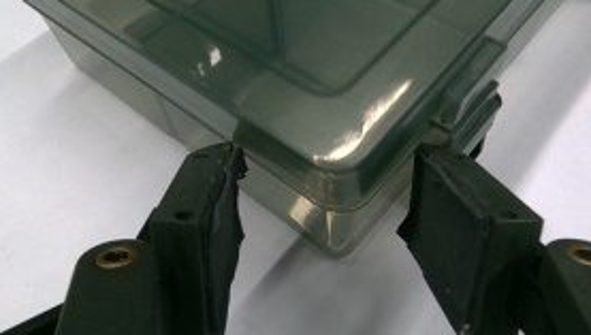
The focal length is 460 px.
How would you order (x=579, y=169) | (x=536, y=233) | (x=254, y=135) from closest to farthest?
(x=536, y=233) → (x=254, y=135) → (x=579, y=169)

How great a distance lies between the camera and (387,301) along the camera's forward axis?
0.380 ft

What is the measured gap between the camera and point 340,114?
0.296ft

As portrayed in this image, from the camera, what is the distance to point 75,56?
0.528 ft

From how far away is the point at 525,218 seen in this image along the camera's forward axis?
6.9cm

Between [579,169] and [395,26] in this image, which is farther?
[579,169]

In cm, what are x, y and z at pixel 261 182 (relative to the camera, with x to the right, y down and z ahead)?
(-0.8, 0.4, 10.9)

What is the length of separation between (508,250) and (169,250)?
0.171 ft

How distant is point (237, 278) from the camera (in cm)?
12.3

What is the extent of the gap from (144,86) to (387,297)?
8.2 cm

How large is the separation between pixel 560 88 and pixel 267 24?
0.341 ft

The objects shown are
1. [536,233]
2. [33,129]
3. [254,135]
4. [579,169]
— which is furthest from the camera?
[33,129]

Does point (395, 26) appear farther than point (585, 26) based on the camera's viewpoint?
No

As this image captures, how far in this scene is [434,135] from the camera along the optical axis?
95 millimetres

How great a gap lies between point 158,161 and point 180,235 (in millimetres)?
80

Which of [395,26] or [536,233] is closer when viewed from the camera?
[536,233]

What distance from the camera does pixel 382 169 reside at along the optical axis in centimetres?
8.7

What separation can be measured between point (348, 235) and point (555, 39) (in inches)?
4.63

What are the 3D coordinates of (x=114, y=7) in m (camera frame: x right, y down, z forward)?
(-0.044, -0.039, 0.112)

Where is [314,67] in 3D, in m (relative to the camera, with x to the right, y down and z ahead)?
(0.004, -0.020, 0.094)

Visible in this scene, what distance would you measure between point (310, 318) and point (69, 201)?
8.2 centimetres

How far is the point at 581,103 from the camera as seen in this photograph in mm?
147

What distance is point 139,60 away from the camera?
105 millimetres
